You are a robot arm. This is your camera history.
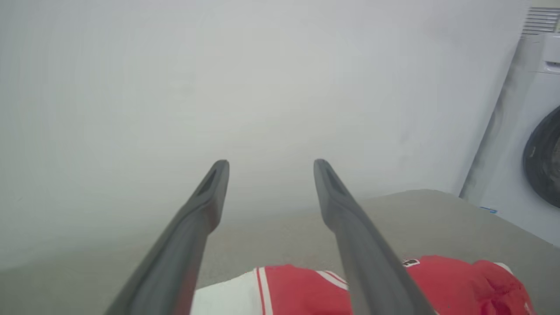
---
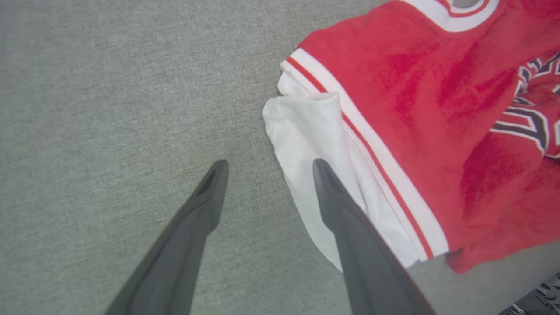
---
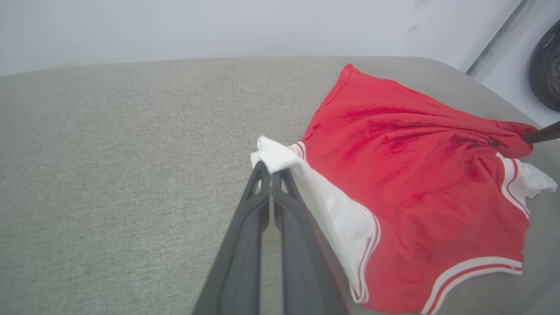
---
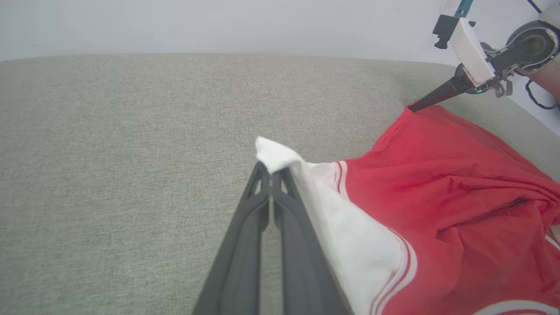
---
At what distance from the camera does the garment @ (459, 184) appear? The garment @ (459, 184) sits about 23.6 cm away.
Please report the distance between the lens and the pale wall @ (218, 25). 52.5 cm.
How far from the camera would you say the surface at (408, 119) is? I'd estimate 30.8 cm.
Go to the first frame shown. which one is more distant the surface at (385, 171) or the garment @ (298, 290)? The surface at (385, 171) is deeper.
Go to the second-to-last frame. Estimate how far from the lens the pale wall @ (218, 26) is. I'd say 55.0 cm.
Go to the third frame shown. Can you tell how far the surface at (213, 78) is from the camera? That's 35.0 cm.
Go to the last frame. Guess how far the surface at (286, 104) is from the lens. Its depth is about 29.1 cm.
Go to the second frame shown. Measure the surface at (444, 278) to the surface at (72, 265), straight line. Estimated: 24.3 cm.
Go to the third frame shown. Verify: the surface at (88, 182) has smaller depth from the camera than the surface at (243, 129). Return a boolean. True
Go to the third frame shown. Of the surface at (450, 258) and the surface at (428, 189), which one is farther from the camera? The surface at (428, 189) sits farther back.
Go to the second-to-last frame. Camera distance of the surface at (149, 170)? About 21.6 cm from the camera.
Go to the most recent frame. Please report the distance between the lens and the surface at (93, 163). Roughly 19.1 cm from the viewpoint.
